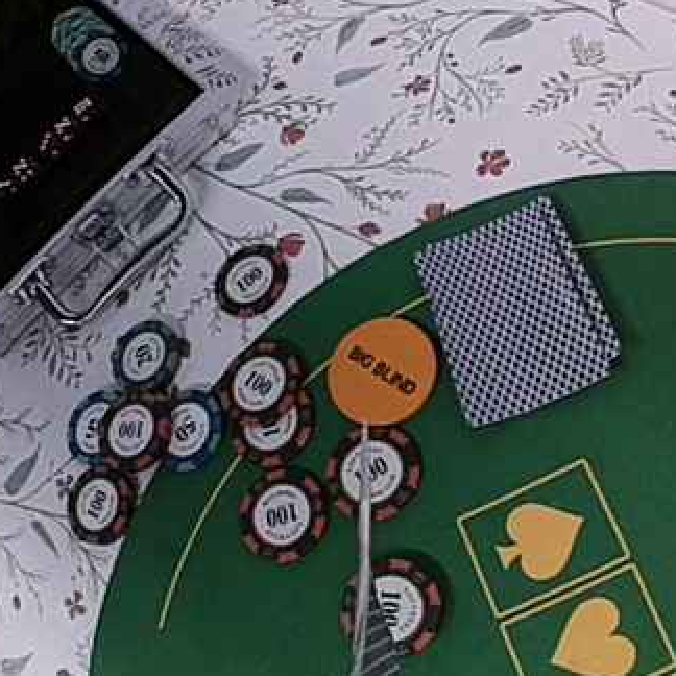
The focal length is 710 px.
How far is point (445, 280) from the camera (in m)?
0.305
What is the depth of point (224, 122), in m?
0.400
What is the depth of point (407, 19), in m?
0.389
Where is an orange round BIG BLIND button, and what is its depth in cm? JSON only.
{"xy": [382, 370], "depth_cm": 30.2}
